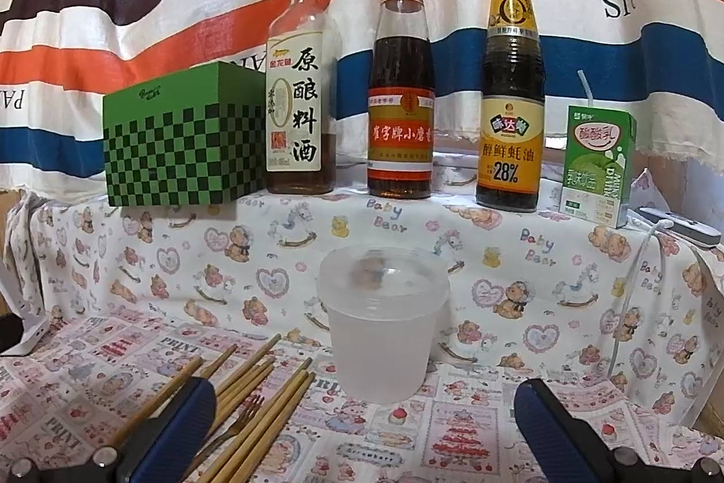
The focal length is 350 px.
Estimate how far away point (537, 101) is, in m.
0.25
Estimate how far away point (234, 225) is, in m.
0.32
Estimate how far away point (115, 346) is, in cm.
30.9
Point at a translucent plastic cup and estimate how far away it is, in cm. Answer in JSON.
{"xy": [383, 330], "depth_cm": 22.7}
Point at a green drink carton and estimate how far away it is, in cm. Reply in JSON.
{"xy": [597, 159], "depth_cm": 25.7}
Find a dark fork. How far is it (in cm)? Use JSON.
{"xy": [239, 422], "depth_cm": 23.5}
